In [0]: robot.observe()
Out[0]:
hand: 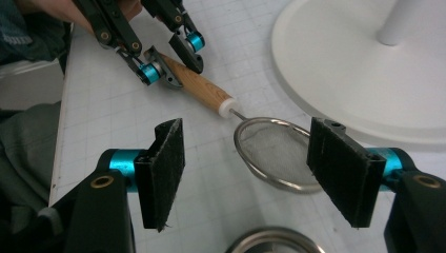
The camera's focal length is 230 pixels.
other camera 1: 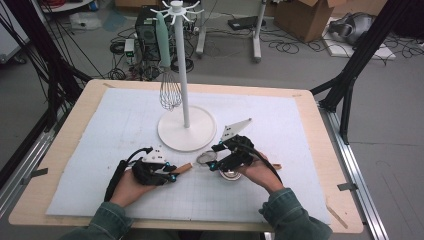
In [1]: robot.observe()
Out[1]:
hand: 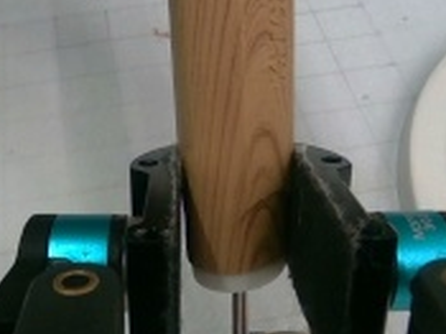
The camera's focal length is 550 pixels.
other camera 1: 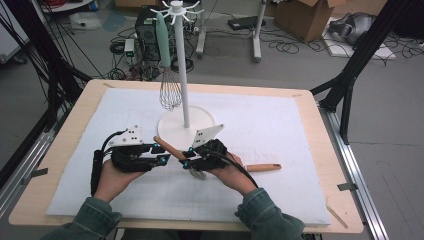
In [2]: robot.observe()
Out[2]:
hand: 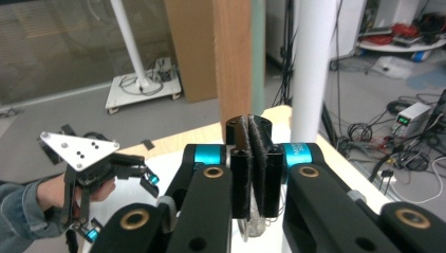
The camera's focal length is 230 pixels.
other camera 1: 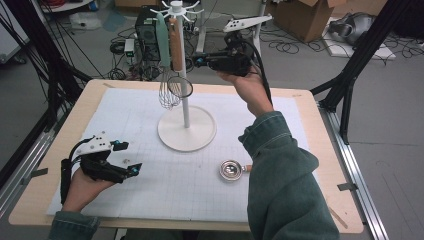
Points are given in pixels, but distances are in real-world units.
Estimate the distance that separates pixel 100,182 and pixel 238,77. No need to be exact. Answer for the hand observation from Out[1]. 13cm or so.
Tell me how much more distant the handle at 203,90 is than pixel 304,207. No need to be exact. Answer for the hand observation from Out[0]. It's 3cm deeper.
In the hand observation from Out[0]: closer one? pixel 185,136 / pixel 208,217 Pixel 208,217 is closer.
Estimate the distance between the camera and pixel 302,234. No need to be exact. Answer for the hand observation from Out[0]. Looks like 13cm.
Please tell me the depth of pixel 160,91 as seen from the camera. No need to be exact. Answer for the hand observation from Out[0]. Close to 22cm.
